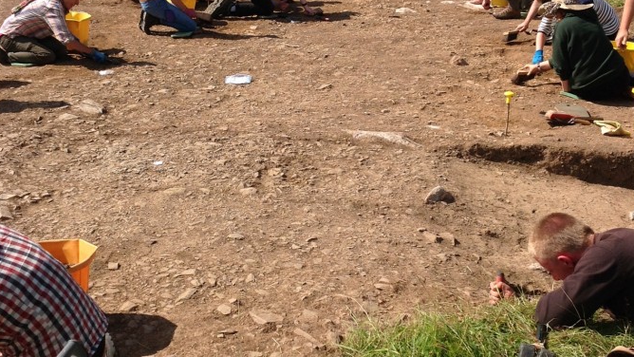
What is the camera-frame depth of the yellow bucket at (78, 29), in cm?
807.0
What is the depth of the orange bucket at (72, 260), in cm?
366.2
